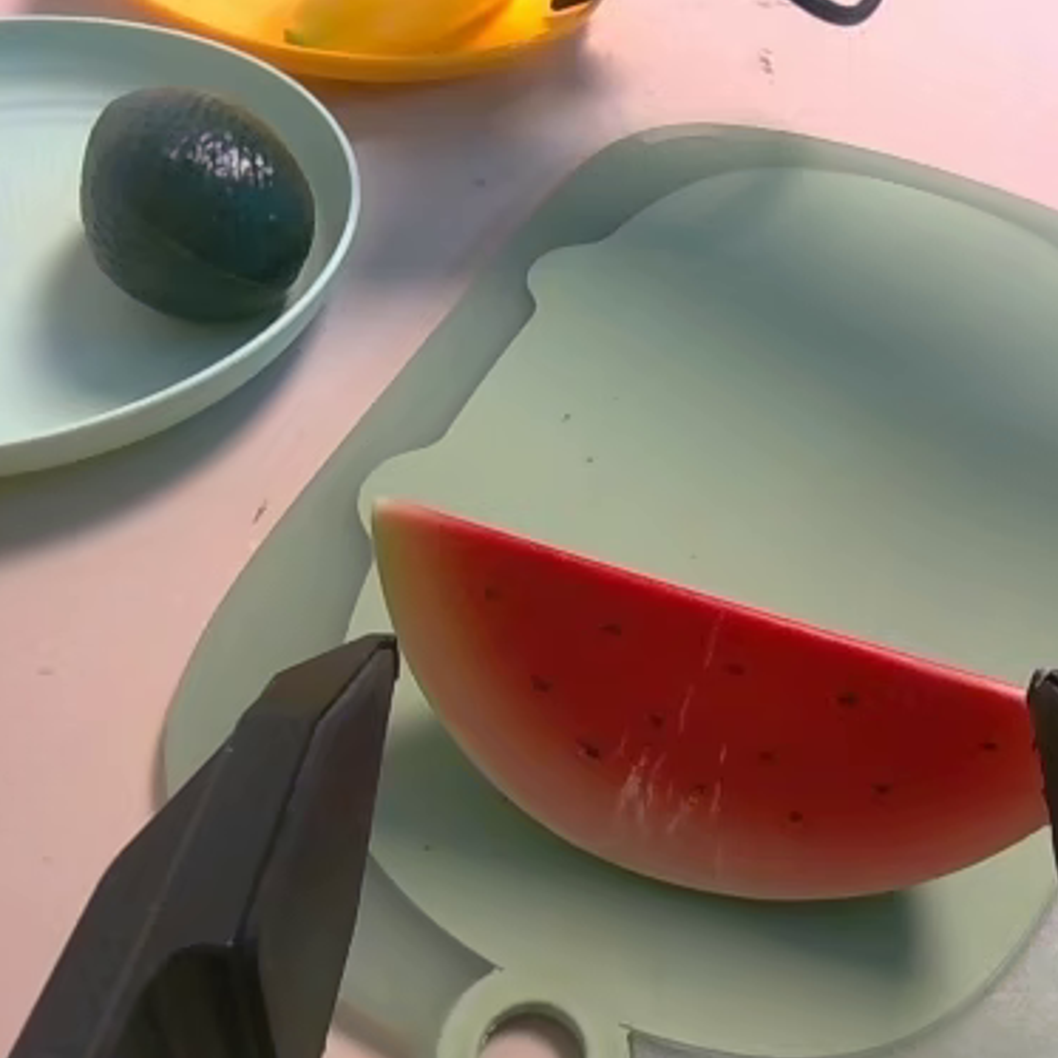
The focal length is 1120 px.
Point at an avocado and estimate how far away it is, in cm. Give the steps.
Location: (197, 202)
Edge pixels: (80, 204), (313, 204)
Size in the image = 313 − 80 = 233 px
Actual size ≈ 5.9 cm
Depth = focal length × actual size / size in the image = 1120 × 5.9 / 233 = 28.4 cm
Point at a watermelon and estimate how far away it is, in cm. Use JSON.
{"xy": [713, 744], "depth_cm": 18.3}
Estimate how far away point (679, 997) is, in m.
0.204
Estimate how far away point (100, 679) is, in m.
0.244
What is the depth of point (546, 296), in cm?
33.2
